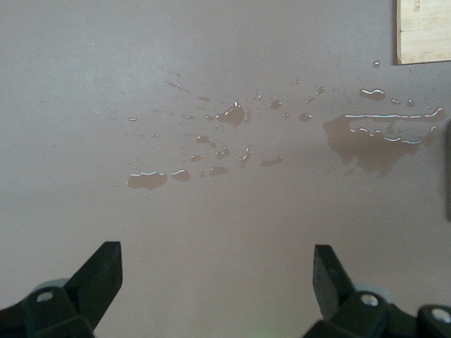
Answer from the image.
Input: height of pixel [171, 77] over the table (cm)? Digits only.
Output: 0.0
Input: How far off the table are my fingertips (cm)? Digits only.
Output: 43.3
